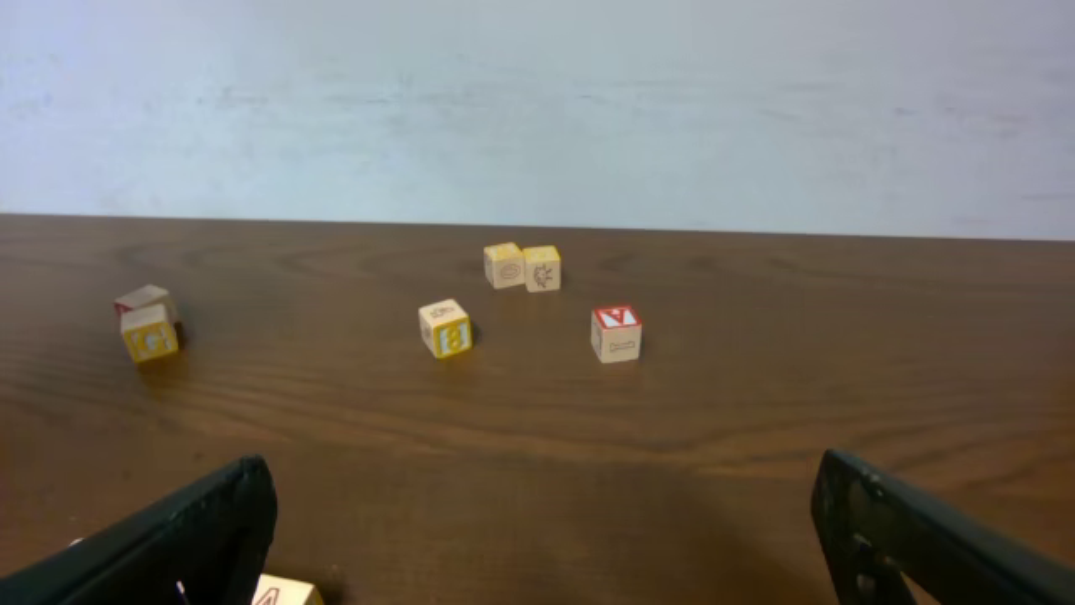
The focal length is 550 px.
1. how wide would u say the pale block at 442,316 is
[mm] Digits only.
36
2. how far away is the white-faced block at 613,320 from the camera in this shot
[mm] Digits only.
385
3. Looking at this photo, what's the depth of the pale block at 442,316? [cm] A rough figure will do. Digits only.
40
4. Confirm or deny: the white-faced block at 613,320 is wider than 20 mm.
yes
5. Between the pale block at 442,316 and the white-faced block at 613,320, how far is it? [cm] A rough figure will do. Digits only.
12
